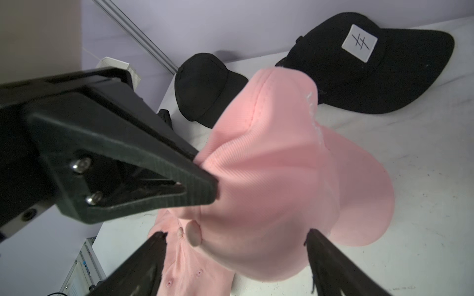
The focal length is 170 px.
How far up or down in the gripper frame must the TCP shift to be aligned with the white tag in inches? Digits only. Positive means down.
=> -4.2
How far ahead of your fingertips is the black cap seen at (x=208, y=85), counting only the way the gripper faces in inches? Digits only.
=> 16.5
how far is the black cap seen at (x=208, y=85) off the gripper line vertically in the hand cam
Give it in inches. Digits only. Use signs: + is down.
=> -0.8
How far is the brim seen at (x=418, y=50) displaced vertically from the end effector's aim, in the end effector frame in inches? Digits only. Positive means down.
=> -3.7
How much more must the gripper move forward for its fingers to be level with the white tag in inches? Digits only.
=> 10.5
